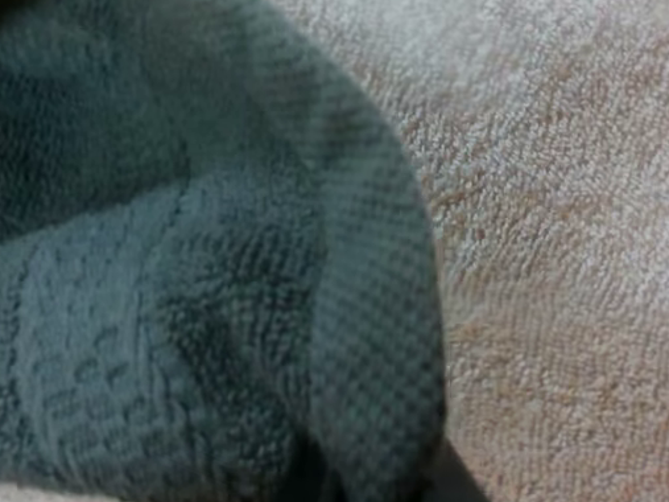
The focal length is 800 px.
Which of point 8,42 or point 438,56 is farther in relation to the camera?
point 438,56

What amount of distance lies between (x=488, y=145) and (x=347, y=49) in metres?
0.04

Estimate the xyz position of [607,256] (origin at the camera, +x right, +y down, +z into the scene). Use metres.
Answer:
(0.072, 0.002, 0.214)

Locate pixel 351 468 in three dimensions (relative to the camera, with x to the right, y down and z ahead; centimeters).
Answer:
(0.2, 2.0, 7.2)

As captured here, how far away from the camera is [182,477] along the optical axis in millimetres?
126

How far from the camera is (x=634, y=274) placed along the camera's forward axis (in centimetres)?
21.4

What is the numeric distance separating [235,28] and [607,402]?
136 mm

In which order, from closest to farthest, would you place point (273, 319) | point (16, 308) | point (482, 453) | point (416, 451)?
point (416, 451)
point (273, 319)
point (16, 308)
point (482, 453)

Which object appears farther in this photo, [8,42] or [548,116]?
[548,116]

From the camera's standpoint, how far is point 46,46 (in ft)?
0.53

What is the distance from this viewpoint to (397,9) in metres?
0.21

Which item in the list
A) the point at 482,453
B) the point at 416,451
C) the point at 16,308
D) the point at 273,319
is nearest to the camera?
the point at 416,451

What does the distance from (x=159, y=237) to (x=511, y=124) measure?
4.31 inches

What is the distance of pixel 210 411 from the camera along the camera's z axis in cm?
12.3

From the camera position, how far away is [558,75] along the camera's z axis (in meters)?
0.21

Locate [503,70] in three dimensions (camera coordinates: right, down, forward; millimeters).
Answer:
(45, -48, 215)

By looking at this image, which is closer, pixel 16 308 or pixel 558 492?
pixel 16 308

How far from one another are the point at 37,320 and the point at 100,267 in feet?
0.05

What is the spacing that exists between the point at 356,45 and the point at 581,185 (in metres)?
0.07

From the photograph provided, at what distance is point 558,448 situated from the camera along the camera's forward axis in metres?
0.21

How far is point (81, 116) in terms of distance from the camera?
0.523 ft

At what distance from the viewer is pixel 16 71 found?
161mm
